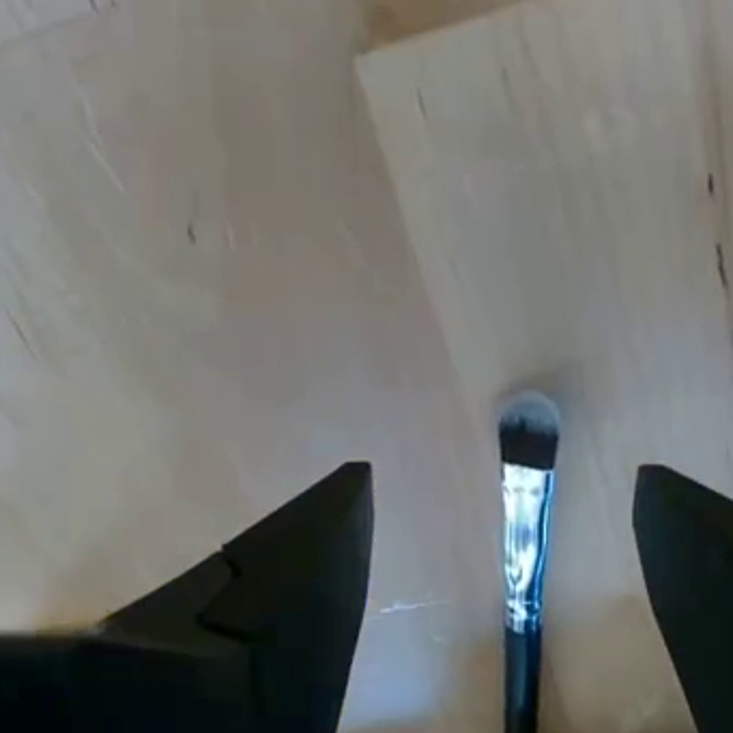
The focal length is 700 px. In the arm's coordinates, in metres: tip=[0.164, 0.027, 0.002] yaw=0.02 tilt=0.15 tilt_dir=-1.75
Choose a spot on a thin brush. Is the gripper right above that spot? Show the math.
Thin brush: at (527, 422)
Going straight down, the gripper lands at: (508, 433)
Error right in the image ≈ 0.003 m
Error up in the image ≈ 0.002 m
Image right, in the arm's axes = (cos(yaw), sin(yaw)) = (cos(0.02), sin(0.02)) = (1.000, 0.020)
Image up, in the arm's axes = (-sin(yaw), cos(yaw)) = (-0.020, 1.000)
Move = error right · image right + error up · image up = 0.003 · (1.000, 0.020) + 0.002 · (-0.020, 1.000) = (0.003, 0.002) m
Target = tip + move = (0.164, 0.027) + (0.003, 0.002) = (0.167, 0.029) m
Length of the move = √(0.003² + 0.002²) = 0.004 m
Lined up (within 0.02 m)? 0.004 < 0.02, so yes
